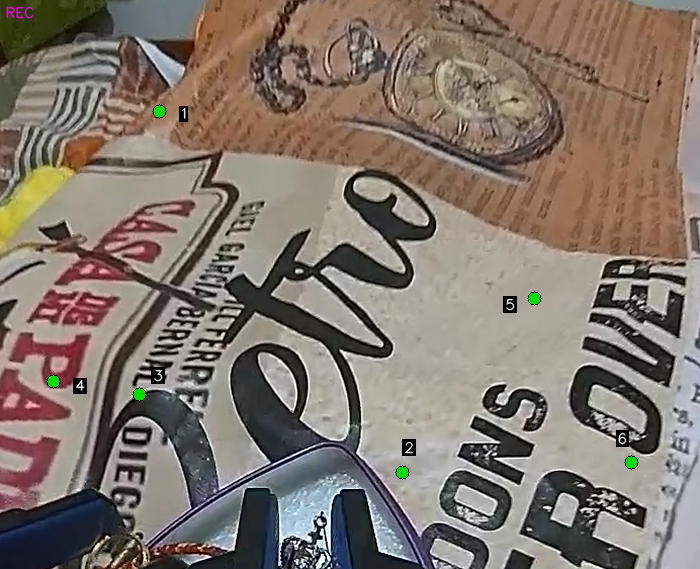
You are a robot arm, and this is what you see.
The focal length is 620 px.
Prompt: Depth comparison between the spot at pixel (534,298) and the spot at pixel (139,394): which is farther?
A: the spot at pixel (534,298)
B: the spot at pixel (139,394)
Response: A: the spot at pixel (534,298)

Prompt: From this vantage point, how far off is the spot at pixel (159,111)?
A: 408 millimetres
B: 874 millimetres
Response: A: 408 millimetres

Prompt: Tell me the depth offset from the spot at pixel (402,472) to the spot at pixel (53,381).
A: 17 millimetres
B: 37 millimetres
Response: B: 37 millimetres

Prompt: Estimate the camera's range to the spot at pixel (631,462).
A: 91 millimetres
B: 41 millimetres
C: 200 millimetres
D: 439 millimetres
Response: C: 200 millimetres

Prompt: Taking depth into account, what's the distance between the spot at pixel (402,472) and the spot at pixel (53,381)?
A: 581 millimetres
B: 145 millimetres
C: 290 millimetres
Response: B: 145 millimetres

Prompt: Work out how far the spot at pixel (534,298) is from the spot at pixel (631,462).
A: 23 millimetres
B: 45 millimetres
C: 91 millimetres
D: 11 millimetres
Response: C: 91 millimetres

